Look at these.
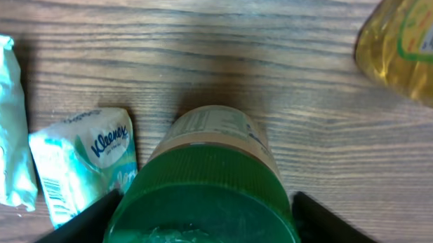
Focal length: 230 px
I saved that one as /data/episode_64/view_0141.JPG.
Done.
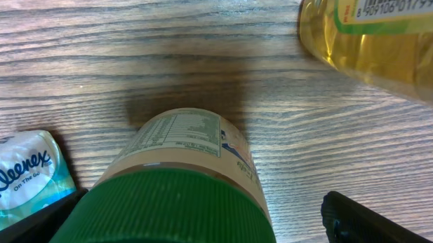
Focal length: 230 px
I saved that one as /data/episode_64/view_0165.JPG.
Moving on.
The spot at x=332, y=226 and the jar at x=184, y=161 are 6.6 centimeters apart.
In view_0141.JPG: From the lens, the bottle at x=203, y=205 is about 6.6 centimeters away.
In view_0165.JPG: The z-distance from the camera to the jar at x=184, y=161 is 6.8 centimeters.
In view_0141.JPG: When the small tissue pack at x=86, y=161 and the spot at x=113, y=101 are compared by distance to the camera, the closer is the small tissue pack at x=86, y=161.
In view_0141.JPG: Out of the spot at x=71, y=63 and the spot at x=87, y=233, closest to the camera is the spot at x=87, y=233.
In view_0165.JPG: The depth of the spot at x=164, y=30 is 10.8 centimeters.
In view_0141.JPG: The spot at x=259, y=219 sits 6.6 centimeters from the camera.
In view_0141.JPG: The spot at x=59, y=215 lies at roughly 11.3 centimeters from the camera.
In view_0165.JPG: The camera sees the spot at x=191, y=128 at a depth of 9.0 centimeters.
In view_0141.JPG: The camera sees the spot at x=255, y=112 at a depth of 14.3 centimeters.
